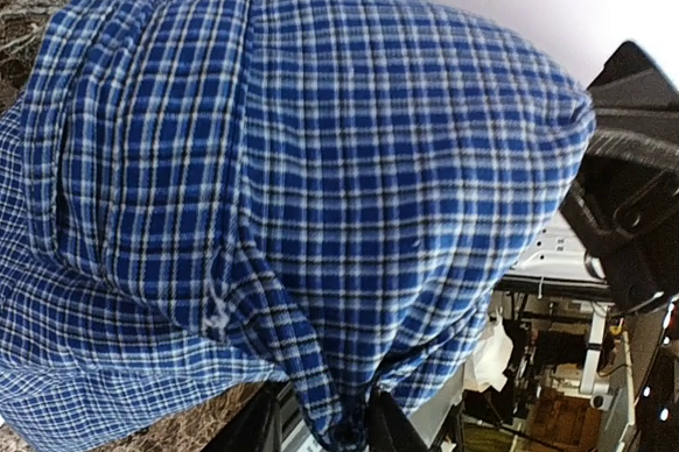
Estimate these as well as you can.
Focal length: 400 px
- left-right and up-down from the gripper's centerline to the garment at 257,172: 0.014 meters left, then 0.056 meters up.
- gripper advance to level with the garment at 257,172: 0.021 meters.
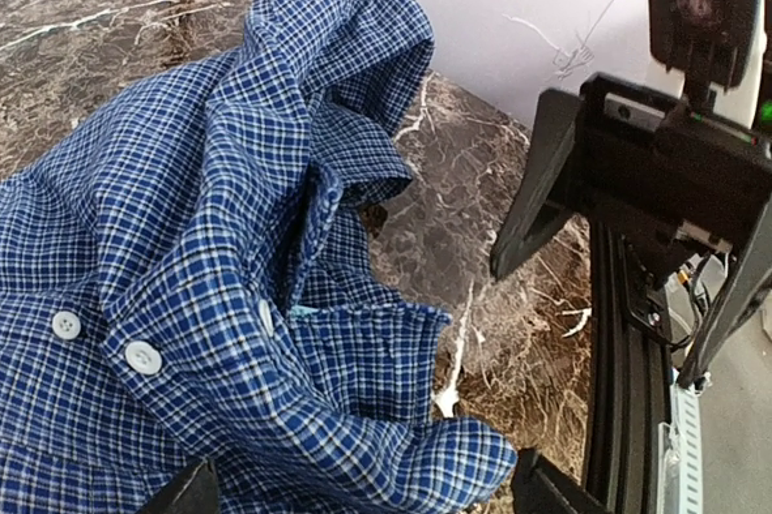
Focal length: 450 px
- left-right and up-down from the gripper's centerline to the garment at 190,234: 0.048 meters left, then 0.041 meters up.
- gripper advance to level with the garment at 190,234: 0.053 meters.
